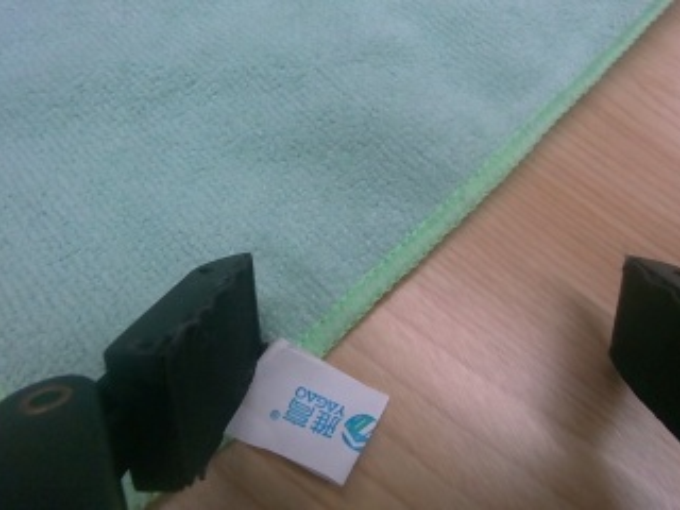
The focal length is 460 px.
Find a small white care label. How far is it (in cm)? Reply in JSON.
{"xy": [309, 415], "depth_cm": 9.7}
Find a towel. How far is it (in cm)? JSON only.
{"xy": [179, 132], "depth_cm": 11.3}
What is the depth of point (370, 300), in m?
0.108
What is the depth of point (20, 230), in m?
0.099
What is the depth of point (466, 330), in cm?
10.6
